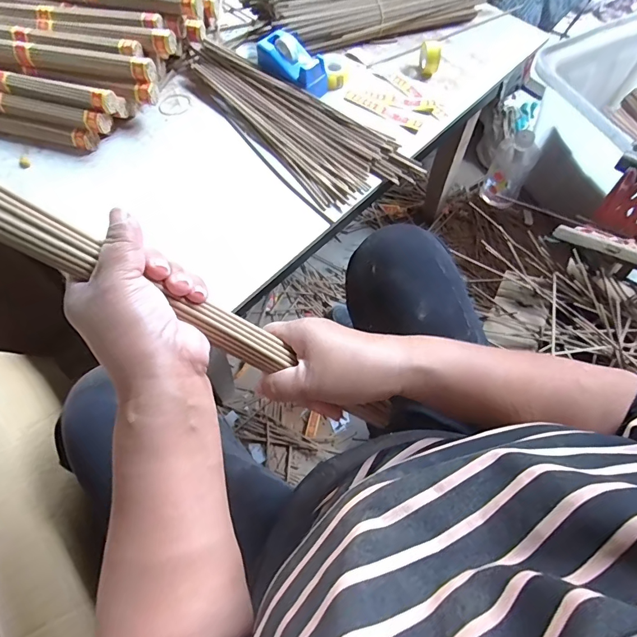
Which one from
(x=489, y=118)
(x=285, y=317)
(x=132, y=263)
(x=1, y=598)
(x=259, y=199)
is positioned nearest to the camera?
(x=132, y=263)

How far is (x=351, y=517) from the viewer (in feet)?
0.688

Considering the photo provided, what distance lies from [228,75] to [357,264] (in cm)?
34.0

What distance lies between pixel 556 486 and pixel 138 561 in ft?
0.720

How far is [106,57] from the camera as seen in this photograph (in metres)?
0.515

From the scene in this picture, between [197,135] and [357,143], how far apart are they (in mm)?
224

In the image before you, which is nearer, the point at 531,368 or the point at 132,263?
the point at 132,263

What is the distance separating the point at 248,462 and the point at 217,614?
0.220m

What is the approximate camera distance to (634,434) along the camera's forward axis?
0.845 ft

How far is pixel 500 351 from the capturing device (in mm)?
295

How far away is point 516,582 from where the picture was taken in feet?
0.526

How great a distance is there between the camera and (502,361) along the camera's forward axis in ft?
0.946

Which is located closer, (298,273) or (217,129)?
(217,129)

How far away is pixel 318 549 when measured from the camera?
20.9cm

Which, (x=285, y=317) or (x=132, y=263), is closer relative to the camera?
(x=132, y=263)

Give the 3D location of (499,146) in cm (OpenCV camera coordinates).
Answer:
(46.6, -44.3, 104.2)

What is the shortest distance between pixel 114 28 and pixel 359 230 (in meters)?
0.632

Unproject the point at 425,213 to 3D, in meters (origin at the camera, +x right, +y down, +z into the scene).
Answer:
(0.262, -0.258, 0.995)

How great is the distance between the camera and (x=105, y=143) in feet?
1.791

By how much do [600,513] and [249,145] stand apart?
1.763 feet

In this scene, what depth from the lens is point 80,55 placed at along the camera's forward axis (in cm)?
52.1

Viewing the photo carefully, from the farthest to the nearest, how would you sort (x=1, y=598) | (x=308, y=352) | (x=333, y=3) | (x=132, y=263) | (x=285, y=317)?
(x=285, y=317) → (x=333, y=3) → (x=1, y=598) → (x=308, y=352) → (x=132, y=263)

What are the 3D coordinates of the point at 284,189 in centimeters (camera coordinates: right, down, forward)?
(-4.5, -16.6, 52.3)
